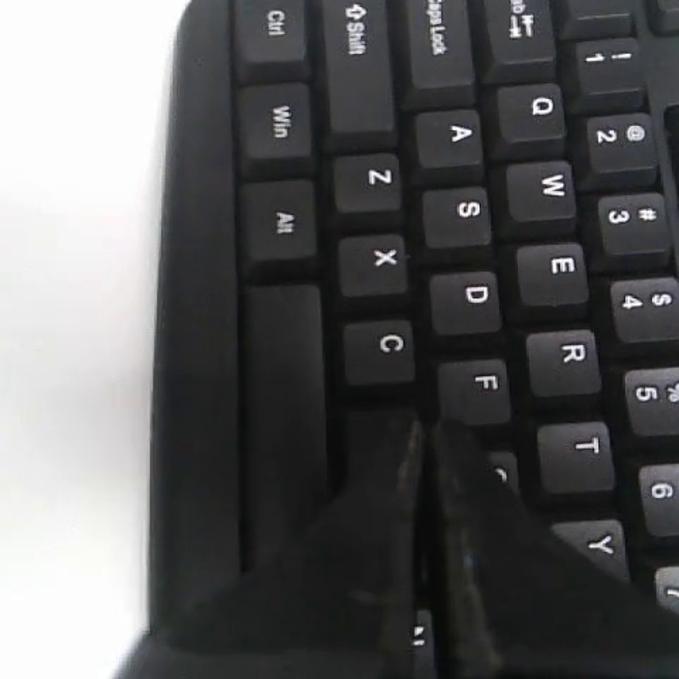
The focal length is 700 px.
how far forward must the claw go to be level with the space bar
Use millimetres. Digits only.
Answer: 23
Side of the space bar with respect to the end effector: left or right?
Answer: left
